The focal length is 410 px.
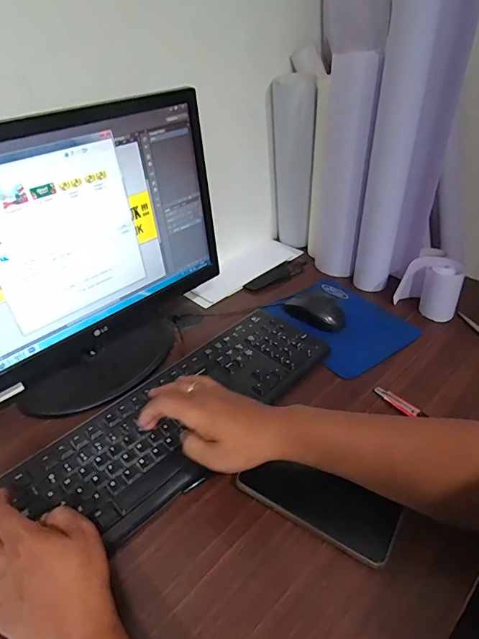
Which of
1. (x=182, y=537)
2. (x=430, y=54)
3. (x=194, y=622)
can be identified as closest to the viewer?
(x=194, y=622)

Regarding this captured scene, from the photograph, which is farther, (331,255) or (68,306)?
(331,255)

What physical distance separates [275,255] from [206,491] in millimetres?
631

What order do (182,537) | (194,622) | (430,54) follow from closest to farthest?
(194,622)
(182,537)
(430,54)

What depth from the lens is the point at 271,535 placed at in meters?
0.416

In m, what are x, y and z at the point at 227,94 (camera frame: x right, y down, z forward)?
(-0.023, -0.442, 0.810)

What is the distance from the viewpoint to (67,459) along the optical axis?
47.4cm

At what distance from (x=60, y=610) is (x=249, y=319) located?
0.447 m

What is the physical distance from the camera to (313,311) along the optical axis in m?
0.672

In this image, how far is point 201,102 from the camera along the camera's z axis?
0.852 m

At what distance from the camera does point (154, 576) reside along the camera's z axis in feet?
1.280

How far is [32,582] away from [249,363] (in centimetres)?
34.9

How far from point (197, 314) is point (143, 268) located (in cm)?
17.1

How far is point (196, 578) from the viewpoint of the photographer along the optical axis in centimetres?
39.1

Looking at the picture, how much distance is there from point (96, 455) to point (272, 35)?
2.473 ft

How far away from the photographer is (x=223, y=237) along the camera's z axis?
1.017 metres

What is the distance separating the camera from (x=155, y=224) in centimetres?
56.3

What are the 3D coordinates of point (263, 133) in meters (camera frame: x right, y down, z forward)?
(0.047, -0.364, 0.806)

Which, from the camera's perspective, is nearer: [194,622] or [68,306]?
[194,622]

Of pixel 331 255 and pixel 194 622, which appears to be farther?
pixel 331 255

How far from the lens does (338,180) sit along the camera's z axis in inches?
29.23

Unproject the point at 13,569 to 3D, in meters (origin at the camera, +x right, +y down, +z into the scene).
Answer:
(-0.186, 0.205, 0.338)

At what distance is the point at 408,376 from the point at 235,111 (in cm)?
60.5
